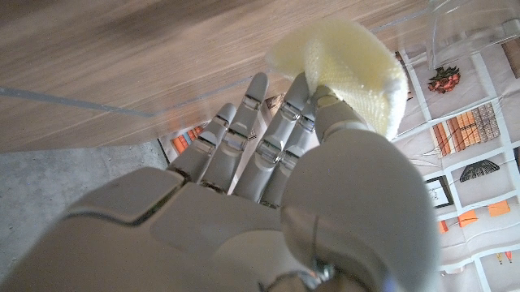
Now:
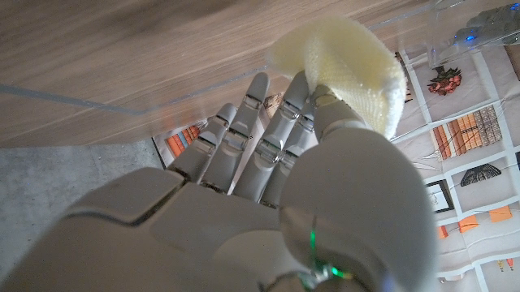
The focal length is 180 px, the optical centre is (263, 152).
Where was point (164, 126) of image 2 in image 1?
[170, 127]
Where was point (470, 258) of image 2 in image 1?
[469, 251]
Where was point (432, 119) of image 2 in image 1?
[432, 117]
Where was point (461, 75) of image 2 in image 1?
[459, 73]
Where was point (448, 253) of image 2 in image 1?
[449, 247]
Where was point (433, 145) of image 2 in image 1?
[433, 142]
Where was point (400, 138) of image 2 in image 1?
[401, 135]
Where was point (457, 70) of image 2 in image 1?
[456, 68]
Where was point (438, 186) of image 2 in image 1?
[438, 182]
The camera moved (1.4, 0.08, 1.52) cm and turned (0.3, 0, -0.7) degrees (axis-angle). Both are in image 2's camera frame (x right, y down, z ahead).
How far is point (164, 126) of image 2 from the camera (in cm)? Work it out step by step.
Match in image 1: (170, 127)
Lens distortion: small
Corrected for the turn = (170, 127) rotated by (-0.3, 0, 0.7) degrees = (170, 127)
Shift in x = 170 - 164 = 6 px, too small to triangulate
Estimated depth ≈ 54.7 cm
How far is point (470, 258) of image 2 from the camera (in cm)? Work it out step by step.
Match in image 1: (469, 251)
Lens distortion: small, but non-square pixels can throw off triangulation
Estimated depth ≈ 59.9 cm
